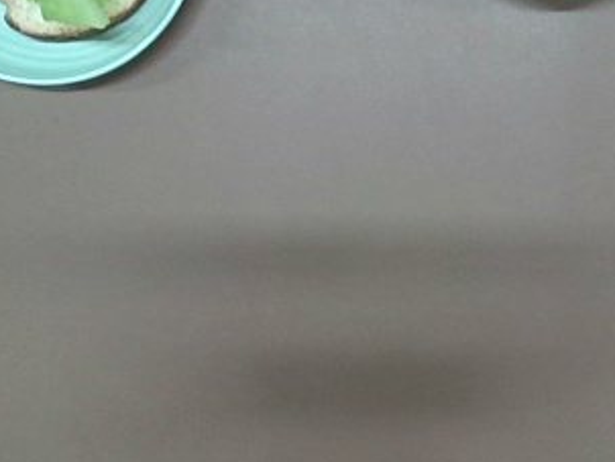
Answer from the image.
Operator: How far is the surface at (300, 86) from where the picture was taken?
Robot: 49.5 cm.
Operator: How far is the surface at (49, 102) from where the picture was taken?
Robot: 51.4 cm.
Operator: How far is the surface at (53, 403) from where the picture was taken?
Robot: 55.0 cm.
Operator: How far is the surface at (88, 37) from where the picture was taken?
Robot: 49.4 cm.
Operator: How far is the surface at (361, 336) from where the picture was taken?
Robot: 51.9 cm.
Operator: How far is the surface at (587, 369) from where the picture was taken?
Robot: 50.8 cm.
